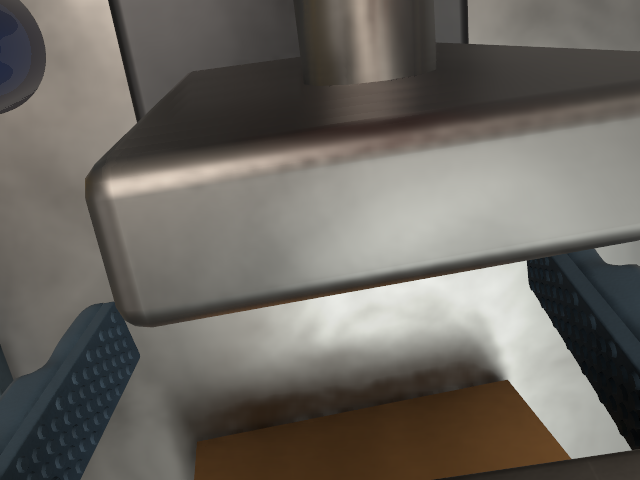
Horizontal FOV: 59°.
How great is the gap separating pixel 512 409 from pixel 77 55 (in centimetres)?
22.8

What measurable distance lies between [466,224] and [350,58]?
0.112 feet

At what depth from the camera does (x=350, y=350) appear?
253 millimetres

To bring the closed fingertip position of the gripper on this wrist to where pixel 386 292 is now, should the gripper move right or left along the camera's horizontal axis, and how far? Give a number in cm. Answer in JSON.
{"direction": "right", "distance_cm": 2.9}

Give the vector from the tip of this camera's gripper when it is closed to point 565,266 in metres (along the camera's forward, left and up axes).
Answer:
(-0.034, -0.053, 0.009)

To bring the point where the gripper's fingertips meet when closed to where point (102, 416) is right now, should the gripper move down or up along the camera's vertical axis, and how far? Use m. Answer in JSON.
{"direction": "down", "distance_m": 0.029}

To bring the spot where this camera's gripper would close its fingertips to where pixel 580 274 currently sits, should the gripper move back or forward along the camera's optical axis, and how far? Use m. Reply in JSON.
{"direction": "back", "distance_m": 0.038}

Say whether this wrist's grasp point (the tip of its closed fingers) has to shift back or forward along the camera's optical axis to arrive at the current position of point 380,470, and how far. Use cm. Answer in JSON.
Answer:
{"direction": "forward", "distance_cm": 7.4}

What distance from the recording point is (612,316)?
10.2 cm

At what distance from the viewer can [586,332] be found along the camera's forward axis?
0.111m

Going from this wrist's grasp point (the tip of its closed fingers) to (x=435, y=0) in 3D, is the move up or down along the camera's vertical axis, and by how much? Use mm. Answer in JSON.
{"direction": "up", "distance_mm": 82}

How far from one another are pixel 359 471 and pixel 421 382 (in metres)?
0.055

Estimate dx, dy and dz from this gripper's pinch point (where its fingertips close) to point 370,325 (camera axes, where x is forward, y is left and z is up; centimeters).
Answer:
(9.6, -2.3, -2.4)

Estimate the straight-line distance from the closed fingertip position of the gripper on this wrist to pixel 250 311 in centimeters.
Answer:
9.1

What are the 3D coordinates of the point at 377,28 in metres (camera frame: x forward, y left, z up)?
(0.073, -0.007, 0.027)

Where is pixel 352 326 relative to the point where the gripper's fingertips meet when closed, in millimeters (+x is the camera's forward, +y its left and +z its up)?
(95, -15, -24)

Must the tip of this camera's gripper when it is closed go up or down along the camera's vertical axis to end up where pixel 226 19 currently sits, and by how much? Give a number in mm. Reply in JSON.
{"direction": "up", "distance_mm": 74}

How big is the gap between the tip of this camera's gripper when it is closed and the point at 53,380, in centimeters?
6.8

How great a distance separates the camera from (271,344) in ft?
0.806

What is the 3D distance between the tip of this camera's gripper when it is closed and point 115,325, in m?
0.056
